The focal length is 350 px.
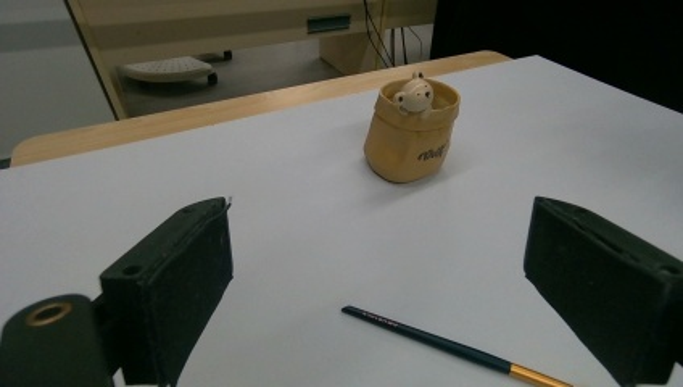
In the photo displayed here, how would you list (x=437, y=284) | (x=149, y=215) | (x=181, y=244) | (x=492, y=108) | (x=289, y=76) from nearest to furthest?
(x=181, y=244) → (x=437, y=284) → (x=149, y=215) → (x=492, y=108) → (x=289, y=76)

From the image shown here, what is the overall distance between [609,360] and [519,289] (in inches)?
8.13

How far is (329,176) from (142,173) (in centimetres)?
18.1

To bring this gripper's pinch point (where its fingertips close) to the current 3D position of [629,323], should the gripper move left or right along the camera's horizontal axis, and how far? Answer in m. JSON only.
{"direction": "right", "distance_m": 0.045}

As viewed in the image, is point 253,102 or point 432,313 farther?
point 253,102

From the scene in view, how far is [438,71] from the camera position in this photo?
2.011 feet

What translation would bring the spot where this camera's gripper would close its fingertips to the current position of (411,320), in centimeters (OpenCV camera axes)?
(3.8, 7.8, 12.3)

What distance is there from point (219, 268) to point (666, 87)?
4.175 ft

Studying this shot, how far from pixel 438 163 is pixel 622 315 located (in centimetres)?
28.7

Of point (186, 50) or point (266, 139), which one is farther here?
point (186, 50)

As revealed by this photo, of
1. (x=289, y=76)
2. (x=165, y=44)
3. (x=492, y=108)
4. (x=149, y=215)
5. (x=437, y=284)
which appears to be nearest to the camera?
(x=437, y=284)

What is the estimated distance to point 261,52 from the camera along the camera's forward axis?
7.216 ft

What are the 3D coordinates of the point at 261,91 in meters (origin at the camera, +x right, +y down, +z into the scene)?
(-0.412, -0.527, 1.797)

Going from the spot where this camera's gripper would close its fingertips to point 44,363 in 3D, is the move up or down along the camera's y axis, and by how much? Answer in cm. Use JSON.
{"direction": "down", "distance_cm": 1.6}

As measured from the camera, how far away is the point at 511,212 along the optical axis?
0.32 metres

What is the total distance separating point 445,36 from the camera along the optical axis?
146.5 cm

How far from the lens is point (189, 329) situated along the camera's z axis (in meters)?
0.07

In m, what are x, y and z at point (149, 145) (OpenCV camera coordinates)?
(-0.206, -0.051, 0.371)

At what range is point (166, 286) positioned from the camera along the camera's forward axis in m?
0.07

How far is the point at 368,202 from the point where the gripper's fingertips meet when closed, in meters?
0.21

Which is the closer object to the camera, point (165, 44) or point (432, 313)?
point (432, 313)

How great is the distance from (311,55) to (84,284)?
2.16m

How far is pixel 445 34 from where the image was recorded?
1.46 meters

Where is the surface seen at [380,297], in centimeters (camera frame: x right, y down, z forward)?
(2.8, 7.4, 24.8)

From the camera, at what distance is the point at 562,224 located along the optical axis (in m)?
0.08

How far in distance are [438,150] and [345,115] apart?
0.15 metres

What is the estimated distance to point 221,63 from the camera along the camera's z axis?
203.6 cm
